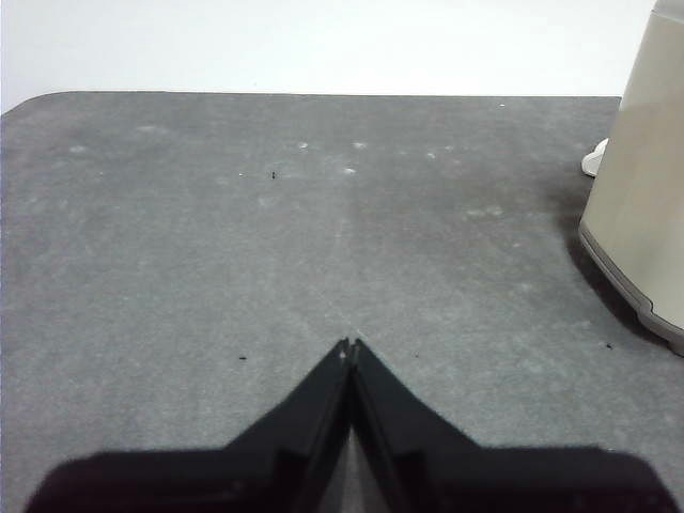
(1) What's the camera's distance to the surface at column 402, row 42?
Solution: The camera is 68.6 cm from the surface at column 402, row 42.
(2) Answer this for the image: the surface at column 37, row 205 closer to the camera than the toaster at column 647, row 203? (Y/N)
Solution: N
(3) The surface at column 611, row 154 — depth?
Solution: 32.8 cm from the camera.
